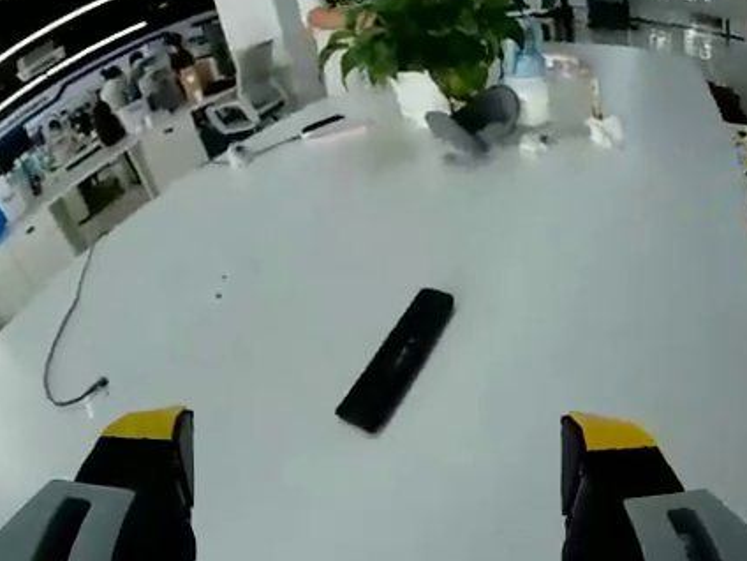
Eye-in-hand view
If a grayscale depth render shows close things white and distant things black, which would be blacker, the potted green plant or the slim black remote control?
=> the potted green plant
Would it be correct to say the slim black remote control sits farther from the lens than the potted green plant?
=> no
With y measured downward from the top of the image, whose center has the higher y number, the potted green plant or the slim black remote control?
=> the slim black remote control
